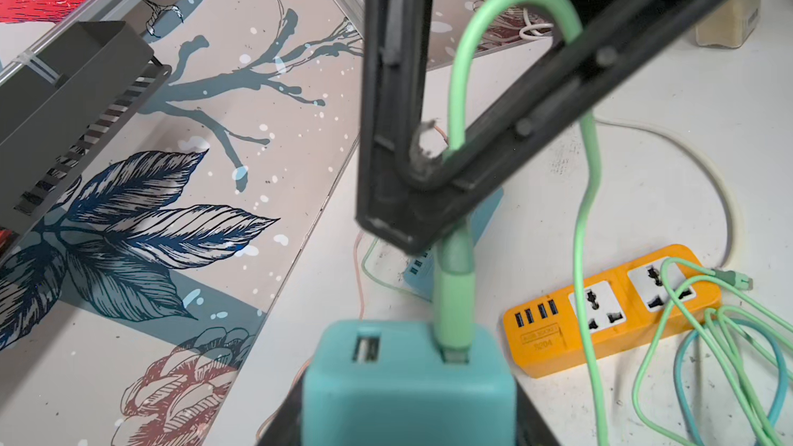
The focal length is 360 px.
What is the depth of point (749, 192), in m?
0.304
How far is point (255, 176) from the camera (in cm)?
63.6
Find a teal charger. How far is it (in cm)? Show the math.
Pixel: (405, 406)
Endpoints: (301, 411), (516, 413)
Span in pixels = √((516 − 301)² + (413 − 411)²) = 215 px
Physical span ≈ 3.8 cm
Distance from the camera = focal length × physical span / span in pixels = 360 × 3.8 / 215 = 6.4 cm
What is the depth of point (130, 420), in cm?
48.9
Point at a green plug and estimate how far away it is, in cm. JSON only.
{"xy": [455, 299], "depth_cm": 7.0}
